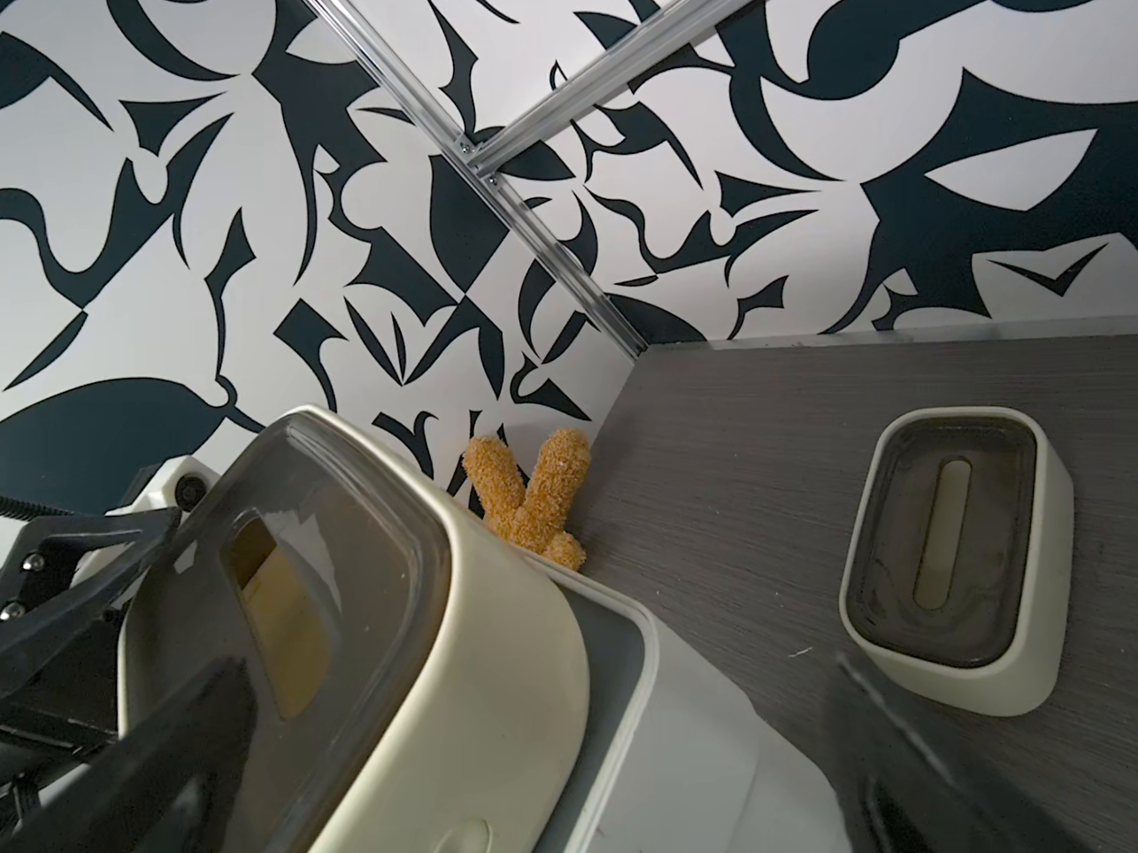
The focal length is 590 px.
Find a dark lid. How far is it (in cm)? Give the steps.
Pixel: (939, 572)
Edge pixels: (922, 657), (963, 416)
Size in the image = sqrt((963 - 922)**2 + (657 - 416)**2) = 244 px
Physical size ~ 18.0 cm
Depth = focal length * physical size / size in the image = 590 * 18.0 / 244 = 43.5 cm
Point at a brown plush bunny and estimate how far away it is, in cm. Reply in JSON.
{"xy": [526, 512], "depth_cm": 80.4}
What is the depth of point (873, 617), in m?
0.43
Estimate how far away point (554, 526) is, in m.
0.80
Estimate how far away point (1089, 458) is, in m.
0.46
